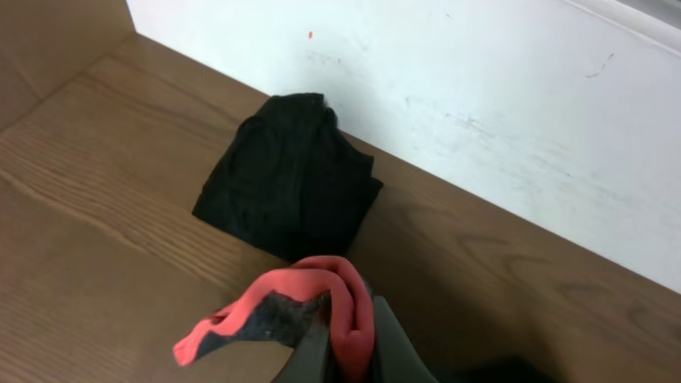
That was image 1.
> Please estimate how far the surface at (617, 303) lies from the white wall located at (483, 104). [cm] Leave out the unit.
44.9
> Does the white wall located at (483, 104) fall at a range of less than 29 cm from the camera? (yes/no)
no
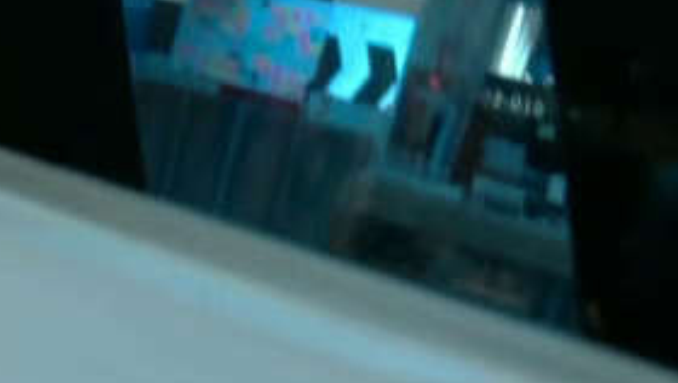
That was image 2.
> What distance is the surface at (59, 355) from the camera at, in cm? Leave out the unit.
36.5
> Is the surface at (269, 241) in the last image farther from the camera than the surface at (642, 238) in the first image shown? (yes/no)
no
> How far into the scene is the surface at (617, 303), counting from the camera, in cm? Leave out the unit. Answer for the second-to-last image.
61.3
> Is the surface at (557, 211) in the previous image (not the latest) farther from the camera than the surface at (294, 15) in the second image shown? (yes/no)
yes
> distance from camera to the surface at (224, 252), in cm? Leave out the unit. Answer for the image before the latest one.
51.5
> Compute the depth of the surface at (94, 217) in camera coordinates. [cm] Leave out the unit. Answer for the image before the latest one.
50.0
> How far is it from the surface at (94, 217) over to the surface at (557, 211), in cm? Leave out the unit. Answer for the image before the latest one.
74.1
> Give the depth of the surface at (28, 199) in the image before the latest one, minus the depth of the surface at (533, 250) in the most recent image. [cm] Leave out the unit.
11.8
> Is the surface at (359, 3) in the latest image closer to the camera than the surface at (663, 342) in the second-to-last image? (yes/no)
yes
